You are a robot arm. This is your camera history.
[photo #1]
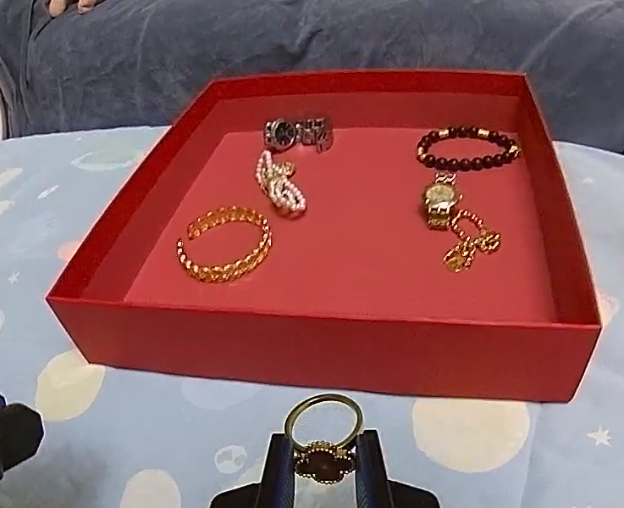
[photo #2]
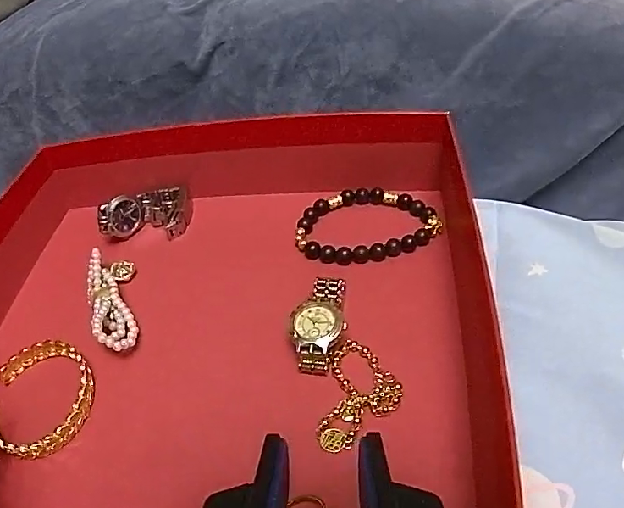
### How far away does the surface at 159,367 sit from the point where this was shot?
Around 21.6 centimeters.

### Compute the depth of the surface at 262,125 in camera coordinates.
It's roughly 27.0 centimeters from the lens.

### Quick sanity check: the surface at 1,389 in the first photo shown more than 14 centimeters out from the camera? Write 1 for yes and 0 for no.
1

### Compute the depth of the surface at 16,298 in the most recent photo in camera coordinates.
It's 25.9 centimeters away.

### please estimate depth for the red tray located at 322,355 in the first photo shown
I'd say 20.8 centimeters.

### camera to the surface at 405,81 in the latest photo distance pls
Approximately 65.8 centimeters.

